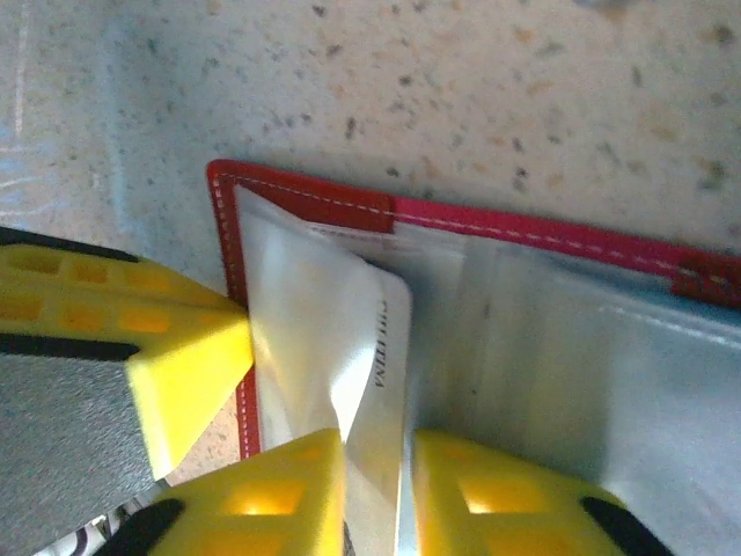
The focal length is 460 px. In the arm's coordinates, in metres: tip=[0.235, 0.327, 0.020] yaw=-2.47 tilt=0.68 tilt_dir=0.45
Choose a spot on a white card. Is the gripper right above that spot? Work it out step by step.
White card: pixel (371, 393)
Going straight down, the gripper lands at: (378, 451)
Gap right in the image ~ -0.002 m
Gap up in the image ~ 0.014 m
Image right, in the arm's axes = (cos(yaw), sin(yaw)) = (cos(-2.47), sin(-2.47)) = (-0.783, -0.622)
Image up, in the arm's axes = (-sin(yaw), cos(yaw)) = (0.622, -0.783)
Move = gap right * image right + gap up * image up = -0.002 * (-0.783, -0.622) + 0.014 * (0.622, -0.783) = (0.010, -0.010) m
Target = tip + move = (0.235, 0.327) + (0.010, -0.010) = (0.245, 0.317) m
Length of the move = sqrt(0.010**2 + (-0.010)**2) = 0.014 m
Lined up (within 0.02 m)? 0.014 < 0.02, so yes
